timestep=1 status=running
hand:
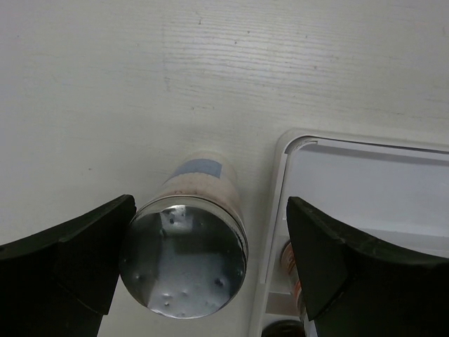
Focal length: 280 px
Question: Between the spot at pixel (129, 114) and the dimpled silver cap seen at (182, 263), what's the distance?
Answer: 17.9 centimetres.

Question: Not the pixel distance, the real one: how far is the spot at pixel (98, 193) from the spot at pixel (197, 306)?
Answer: 19.0 centimetres.

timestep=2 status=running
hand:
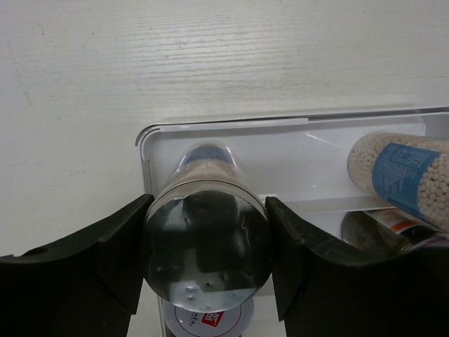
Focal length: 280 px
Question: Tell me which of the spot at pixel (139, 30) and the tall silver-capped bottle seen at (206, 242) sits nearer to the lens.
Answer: The tall silver-capped bottle seen at (206, 242).

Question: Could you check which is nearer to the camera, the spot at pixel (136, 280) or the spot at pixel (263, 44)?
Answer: The spot at pixel (136, 280).

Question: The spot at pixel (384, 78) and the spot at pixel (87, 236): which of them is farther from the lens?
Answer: The spot at pixel (384, 78).

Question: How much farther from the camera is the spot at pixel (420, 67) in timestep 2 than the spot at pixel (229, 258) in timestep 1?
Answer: 13.7 centimetres.

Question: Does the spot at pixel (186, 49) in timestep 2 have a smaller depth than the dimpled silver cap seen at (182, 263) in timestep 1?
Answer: No.

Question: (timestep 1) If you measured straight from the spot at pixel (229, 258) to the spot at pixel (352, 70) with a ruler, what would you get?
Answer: 21.0 centimetres.

